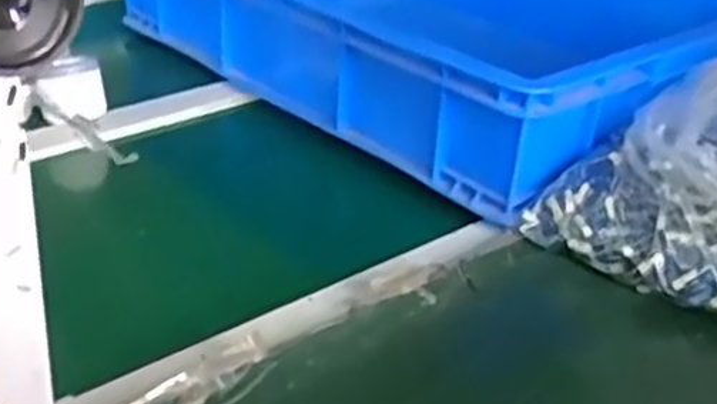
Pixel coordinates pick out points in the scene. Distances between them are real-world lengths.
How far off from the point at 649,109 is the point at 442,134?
0.152m

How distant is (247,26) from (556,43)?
36.3 centimetres

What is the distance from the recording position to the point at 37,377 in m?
0.443

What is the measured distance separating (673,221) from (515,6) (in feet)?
1.590

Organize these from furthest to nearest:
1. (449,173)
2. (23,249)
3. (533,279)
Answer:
(449,173), (533,279), (23,249)

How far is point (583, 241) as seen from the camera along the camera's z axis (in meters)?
0.672

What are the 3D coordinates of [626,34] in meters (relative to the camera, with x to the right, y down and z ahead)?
(0.276, -0.172, 0.989)

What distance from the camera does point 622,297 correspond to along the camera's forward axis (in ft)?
2.143

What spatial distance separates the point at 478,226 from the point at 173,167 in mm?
415

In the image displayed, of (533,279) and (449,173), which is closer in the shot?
(533,279)

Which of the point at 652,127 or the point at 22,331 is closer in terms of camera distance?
the point at 22,331

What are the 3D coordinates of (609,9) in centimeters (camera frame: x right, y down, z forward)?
(26.0, -19.9, 99.4)

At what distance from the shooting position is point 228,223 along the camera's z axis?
0.993 m

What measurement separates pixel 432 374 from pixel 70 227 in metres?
0.613

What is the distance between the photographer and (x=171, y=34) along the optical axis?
0.996 metres

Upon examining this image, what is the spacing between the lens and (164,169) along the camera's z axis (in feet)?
3.274

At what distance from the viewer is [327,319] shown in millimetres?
591

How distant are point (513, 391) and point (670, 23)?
51.3 centimetres

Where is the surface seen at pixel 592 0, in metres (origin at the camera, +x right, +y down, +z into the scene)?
(0.246, -0.212, 1.010)

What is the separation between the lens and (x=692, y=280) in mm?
625

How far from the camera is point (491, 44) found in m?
1.099

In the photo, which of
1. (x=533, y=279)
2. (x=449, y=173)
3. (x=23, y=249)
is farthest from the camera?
(x=449, y=173)

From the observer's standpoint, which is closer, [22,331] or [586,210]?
[22,331]
